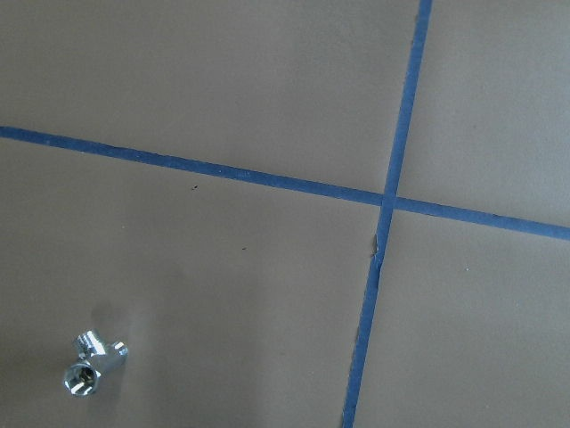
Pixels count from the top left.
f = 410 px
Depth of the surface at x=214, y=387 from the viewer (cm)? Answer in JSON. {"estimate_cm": 33.9}
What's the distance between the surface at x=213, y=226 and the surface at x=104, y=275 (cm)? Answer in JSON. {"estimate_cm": 9.9}
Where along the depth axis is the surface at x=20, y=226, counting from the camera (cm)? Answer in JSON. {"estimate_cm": 34.4}
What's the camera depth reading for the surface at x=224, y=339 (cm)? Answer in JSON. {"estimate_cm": 33.9}
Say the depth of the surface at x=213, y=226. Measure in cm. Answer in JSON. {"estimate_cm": 34.0}
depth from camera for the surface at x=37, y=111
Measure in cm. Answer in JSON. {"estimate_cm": 34.4}
